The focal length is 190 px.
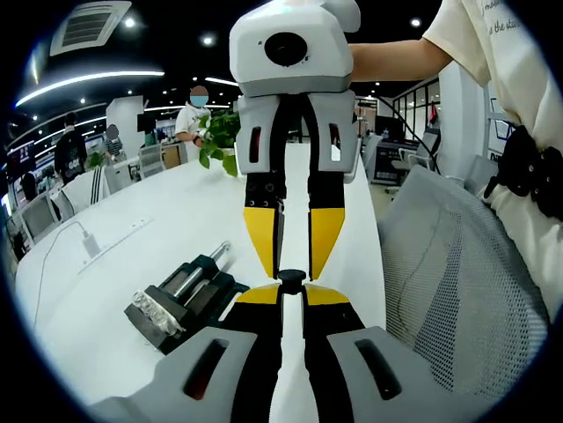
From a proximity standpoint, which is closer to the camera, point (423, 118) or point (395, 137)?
point (395, 137)

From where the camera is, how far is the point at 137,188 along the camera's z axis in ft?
2.397

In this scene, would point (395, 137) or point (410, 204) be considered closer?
point (410, 204)

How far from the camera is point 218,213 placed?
0.457 metres

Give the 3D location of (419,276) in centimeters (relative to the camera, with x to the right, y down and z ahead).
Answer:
(18.5, 10.0, 20.0)

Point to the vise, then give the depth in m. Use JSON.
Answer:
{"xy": [189, 291], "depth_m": 0.197}

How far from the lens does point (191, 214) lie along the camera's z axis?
45.4 cm

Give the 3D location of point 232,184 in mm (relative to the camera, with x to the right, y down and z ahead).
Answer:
(-204, -77, 672)

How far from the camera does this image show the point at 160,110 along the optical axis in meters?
4.131

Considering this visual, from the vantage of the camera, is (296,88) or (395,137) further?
(395,137)

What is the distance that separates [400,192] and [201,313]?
1.351ft

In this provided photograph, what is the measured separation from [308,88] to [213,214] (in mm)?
417

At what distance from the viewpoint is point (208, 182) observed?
71.7 cm

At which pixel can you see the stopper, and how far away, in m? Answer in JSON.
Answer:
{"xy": [291, 278], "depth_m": 0.114}

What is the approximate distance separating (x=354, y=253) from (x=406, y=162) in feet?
7.632

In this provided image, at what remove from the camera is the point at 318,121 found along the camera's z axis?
0.370 feet

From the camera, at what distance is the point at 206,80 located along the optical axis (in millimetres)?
4126

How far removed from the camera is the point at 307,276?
0.263 metres

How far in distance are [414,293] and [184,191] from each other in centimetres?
73.9
